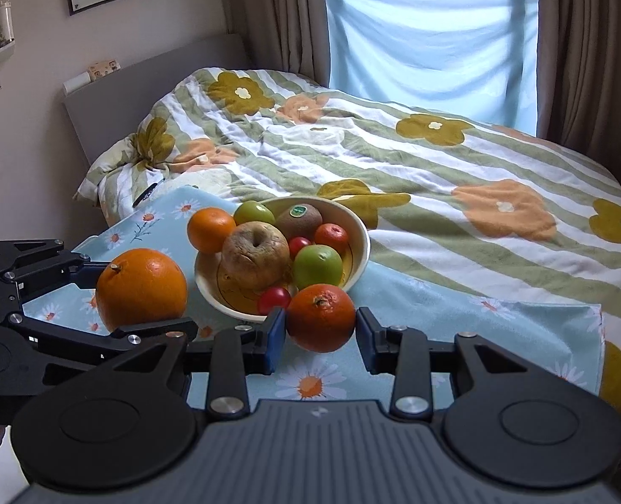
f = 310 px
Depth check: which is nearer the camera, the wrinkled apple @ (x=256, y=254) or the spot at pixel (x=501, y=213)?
The wrinkled apple @ (x=256, y=254).
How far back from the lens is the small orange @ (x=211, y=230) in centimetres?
33.9 cm.
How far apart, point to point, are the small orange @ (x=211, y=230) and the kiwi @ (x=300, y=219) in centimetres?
10.7 cm.
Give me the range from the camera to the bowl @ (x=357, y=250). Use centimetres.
35.4 cm.
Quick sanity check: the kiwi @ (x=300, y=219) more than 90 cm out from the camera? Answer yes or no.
No.
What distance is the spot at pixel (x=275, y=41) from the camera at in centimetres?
144.2 cm.
